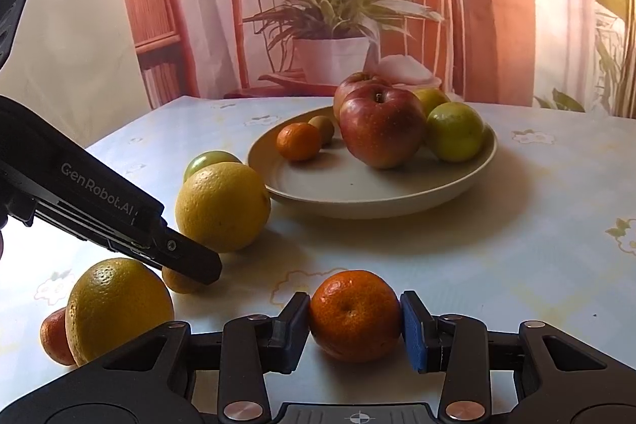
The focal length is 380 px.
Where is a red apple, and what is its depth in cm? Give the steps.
Location: (382, 122)
Endpoints: (338, 119), (424, 133)
Size in pixels = √((424 − 338)² + (133 − 119)²) = 87 px
Real size ≈ 6.2 cm
Depth = focal length × real size ÷ size in pixels = 380 × 6.2 ÷ 87 = 27.1 cm
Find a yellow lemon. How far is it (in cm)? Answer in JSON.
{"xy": [118, 300], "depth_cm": 13.0}
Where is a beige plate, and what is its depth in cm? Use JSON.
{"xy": [334, 186], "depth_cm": 27.9}
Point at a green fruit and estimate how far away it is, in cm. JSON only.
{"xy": [455, 126], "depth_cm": 26.7}
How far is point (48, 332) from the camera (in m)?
0.139
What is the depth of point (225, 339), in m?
0.083
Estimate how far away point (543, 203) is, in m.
0.239
